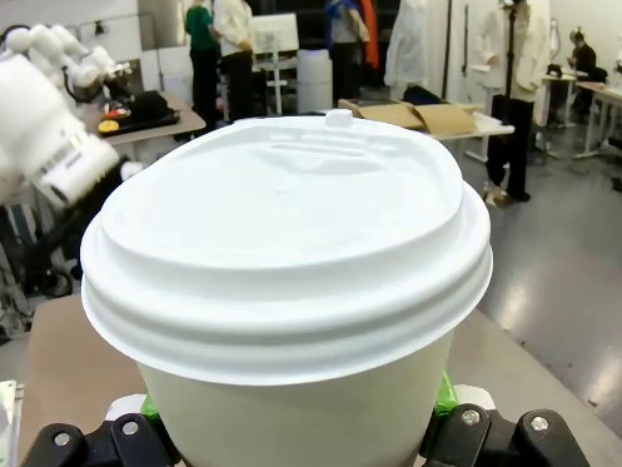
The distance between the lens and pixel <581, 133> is 510.2cm.
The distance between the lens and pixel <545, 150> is 445.3cm.
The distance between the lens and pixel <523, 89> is 284.7cm.
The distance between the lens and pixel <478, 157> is 431.0cm.
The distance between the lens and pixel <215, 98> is 481.1cm.
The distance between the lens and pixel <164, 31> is 565.5cm.
